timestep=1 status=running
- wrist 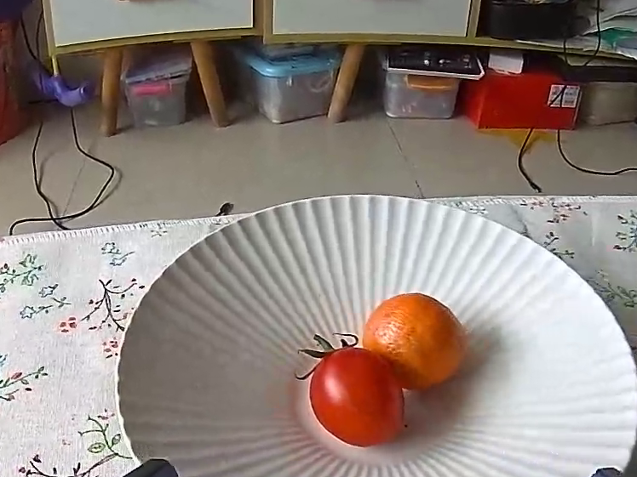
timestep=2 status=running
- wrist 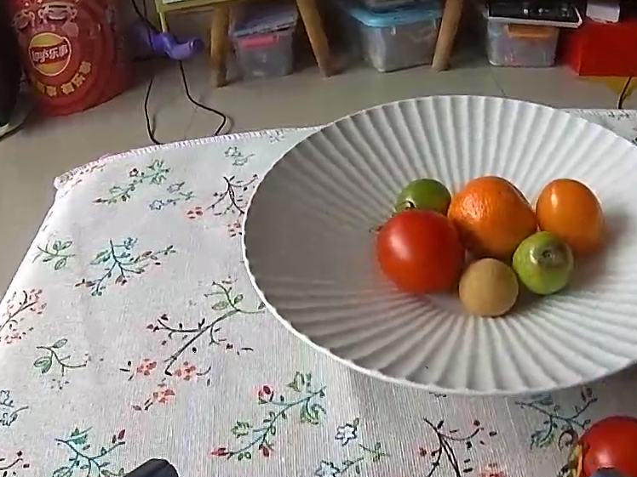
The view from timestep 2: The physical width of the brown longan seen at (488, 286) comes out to 2.6 cm.
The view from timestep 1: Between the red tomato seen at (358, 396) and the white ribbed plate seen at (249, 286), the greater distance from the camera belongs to the white ribbed plate.
